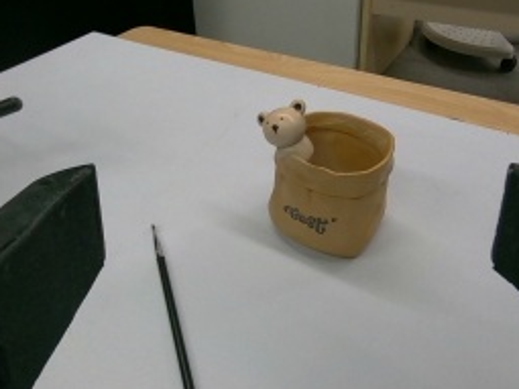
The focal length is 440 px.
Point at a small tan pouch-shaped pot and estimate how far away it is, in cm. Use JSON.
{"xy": [328, 198], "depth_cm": 27.7}
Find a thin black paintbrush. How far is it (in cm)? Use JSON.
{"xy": [157, 245], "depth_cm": 32.5}
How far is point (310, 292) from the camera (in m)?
0.287
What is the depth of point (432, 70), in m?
1.837
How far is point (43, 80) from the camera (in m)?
0.571
